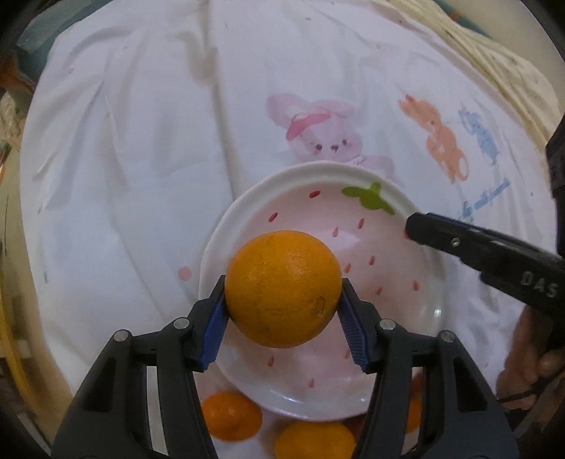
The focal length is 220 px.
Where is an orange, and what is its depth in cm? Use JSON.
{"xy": [283, 279], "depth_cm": 9.1}
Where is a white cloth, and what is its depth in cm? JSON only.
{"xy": [163, 107], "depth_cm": 16.4}
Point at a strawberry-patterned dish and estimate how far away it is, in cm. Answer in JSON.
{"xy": [342, 204], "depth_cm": 17.6}
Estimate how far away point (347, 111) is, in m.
0.202
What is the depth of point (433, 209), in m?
0.184
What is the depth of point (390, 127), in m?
0.203
